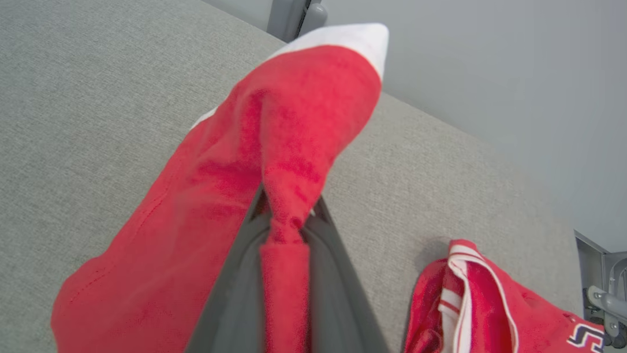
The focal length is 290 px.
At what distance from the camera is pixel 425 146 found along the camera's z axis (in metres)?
0.306

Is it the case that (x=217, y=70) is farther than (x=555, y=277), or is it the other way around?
(x=555, y=277)

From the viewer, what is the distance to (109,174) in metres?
0.188

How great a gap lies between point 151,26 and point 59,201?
180mm

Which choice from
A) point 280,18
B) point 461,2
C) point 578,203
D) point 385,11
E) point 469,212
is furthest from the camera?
point 578,203

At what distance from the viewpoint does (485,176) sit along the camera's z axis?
0.321m

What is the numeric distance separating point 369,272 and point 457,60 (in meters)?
0.454

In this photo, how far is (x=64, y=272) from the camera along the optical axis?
0.162 m

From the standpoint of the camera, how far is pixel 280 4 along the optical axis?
1.687 ft

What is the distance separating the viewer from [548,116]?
1.777 feet

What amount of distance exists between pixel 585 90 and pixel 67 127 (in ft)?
2.304

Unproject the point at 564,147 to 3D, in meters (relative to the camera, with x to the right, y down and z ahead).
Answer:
(0.503, -0.058, 0.587)

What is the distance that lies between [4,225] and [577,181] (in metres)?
0.920

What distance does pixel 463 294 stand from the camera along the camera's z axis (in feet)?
0.704

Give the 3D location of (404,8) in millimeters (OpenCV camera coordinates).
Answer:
(151, -279, 464)

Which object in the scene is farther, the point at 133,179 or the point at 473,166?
the point at 473,166

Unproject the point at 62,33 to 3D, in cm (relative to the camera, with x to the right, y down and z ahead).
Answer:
(-21.9, -12.4, 21.6)

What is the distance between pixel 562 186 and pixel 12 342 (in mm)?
924

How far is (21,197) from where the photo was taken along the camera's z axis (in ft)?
0.545

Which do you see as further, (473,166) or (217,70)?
(473,166)

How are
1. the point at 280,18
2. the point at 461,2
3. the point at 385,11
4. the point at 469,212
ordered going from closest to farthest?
the point at 469,212, the point at 461,2, the point at 385,11, the point at 280,18

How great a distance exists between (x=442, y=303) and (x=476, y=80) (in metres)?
0.463

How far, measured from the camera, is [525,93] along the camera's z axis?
51.8cm
